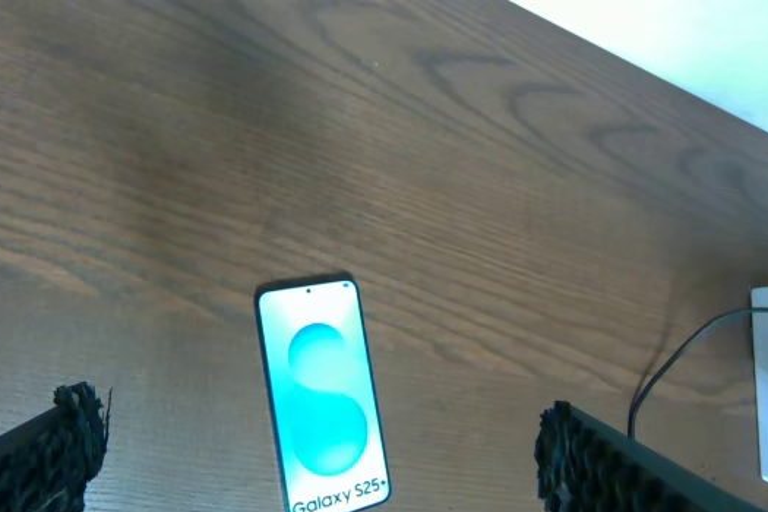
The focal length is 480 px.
What's the approach distance from the fingertips to the phone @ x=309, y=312? (in mm) Roughly is fine.

Roughly 208 millimetres

If I wanted my jaws lined up with the phone, how far would I slide sideways? (in mm) Roughly is fine.

8 millimetres left

